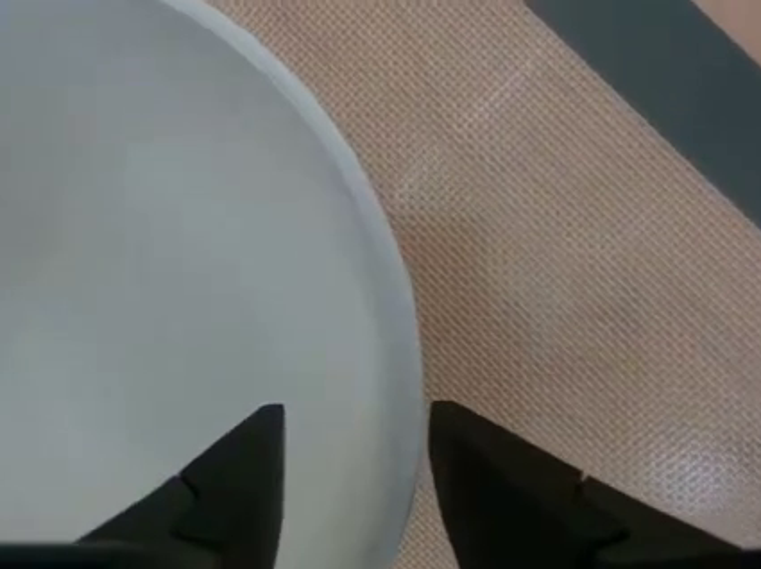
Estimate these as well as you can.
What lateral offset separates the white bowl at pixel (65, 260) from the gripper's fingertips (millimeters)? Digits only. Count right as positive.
-80
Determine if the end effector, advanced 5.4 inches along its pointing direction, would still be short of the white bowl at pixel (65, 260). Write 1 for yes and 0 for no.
0
